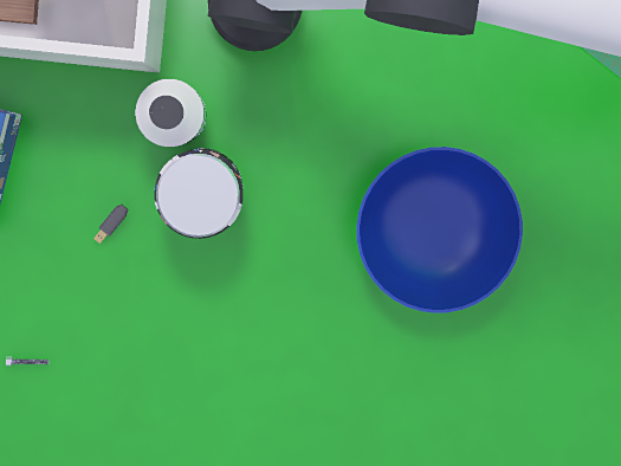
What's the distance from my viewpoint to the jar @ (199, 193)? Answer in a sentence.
The image puts the jar @ (199, 193) at a depth of 94.2 cm.
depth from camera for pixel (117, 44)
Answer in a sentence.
From the look of it, pixel (117, 44) is 103.8 cm from the camera.
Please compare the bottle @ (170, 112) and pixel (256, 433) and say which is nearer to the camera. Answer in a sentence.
Of pixel (256, 433) and the bottle @ (170, 112), the one nearer the lens is the bottle @ (170, 112).
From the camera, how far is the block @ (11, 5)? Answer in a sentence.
In this image, the depth of the block @ (11, 5) is roughly 100.8 cm.
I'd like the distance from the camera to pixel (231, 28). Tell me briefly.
The camera's distance to pixel (231, 28) comes out to 101.2 cm.
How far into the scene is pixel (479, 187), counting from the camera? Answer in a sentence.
From the look of it, pixel (479, 187) is 105.7 cm from the camera.
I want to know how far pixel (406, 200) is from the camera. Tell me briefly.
From the lens, pixel (406, 200) is about 107.1 cm away.
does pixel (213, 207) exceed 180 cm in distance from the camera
no
